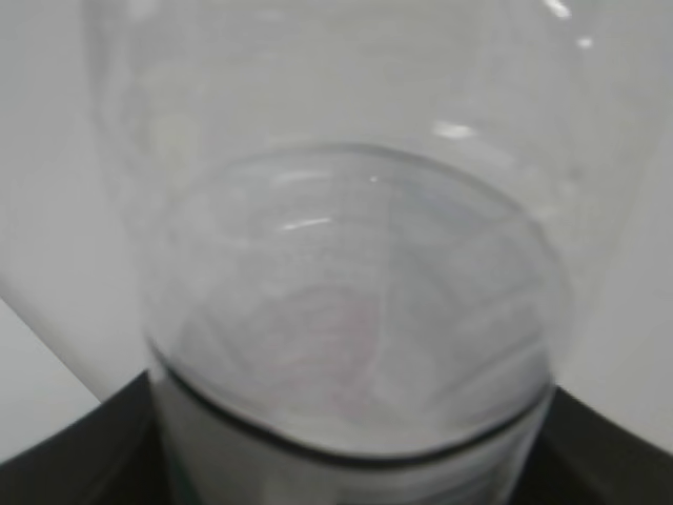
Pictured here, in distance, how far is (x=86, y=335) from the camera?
52.3cm

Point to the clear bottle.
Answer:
[357, 316]

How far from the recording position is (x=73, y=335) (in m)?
0.531

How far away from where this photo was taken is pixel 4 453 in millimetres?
413

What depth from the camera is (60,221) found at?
0.490 m

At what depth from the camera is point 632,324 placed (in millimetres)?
320

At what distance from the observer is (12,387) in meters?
0.475

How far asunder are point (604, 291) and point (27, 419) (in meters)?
0.472

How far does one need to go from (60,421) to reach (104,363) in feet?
0.213

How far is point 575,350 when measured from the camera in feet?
1.101

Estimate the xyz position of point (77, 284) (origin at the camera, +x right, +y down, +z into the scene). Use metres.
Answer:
(-0.258, 0.050, 0.512)

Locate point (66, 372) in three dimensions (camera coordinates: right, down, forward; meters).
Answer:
(-0.274, 0.140, 0.524)

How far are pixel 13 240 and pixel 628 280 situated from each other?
541 mm

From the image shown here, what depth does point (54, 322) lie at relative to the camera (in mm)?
537

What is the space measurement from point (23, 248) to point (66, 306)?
71mm
